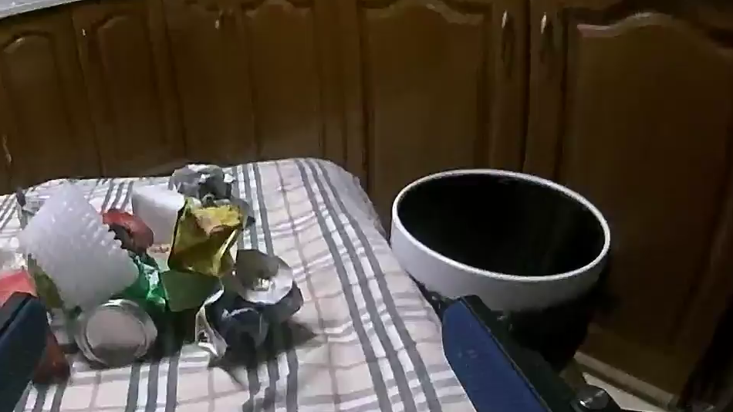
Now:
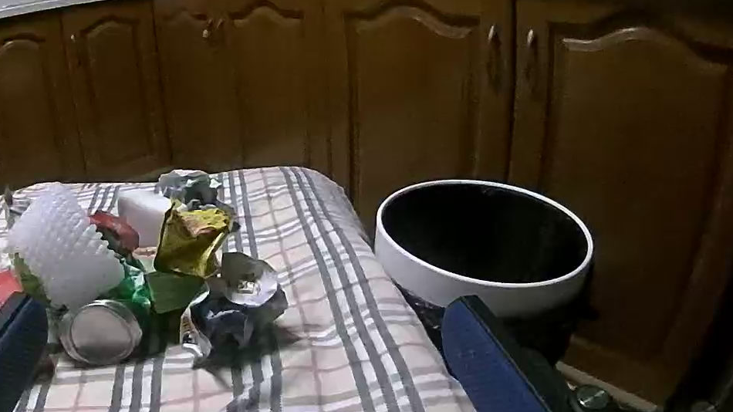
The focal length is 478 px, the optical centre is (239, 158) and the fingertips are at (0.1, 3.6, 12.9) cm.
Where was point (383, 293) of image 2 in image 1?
[400, 288]
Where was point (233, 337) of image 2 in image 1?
[249, 335]
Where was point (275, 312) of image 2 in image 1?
[291, 309]
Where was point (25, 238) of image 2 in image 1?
[37, 239]
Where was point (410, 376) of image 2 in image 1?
[426, 373]
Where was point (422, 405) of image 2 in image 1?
[439, 403]
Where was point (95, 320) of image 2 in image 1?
[109, 320]
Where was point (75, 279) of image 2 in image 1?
[88, 279]
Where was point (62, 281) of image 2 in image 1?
[76, 281]
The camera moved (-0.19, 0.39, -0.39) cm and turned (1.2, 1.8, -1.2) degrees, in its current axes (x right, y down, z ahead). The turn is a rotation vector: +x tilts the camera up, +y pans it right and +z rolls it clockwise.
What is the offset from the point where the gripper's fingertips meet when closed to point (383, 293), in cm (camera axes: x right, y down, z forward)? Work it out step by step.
Match in image 1: (400, 288)
Lens distortion: small
Without the rotation = (400, 288) rotated by (-1.2, -1.8, 1.2) degrees = (382, 301)
Disparity in y = 301 - 293 = 8 px, too small to triangulate
Depth ≈ 31.5 cm
Right of the camera ≈ 10.1 cm
Down from the camera ≈ 9.4 cm
From the fingertips = (right, down, depth) - fingertips = (10.1, 9.4, 31.5) - (0.1, 3.6, 12.9) = (10.0, 5.8, 18.6) cm
If I closed now, would that point be between the fingertips? no
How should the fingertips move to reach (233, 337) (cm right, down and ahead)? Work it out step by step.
Match in image 1: (249, 335)
Lens distortion: small
Without the rotation = (249, 335) rotated by (-1.2, -1.8, 1.2) degrees = (230, 346)
Disparity in y = 346 - 337 = 9 px, too small to triangulate
Depth ≈ 29.9 cm
Right of the camera ≈ -0.4 cm
Down from the camera ≈ 11.7 cm
From the fingertips = (right, down, depth) - fingertips = (-0.4, 11.7, 29.9) - (0.1, 3.6, 12.9) = (-0.5, 8.1, 17.0) cm
If I closed now, would that point be between the fingertips? no
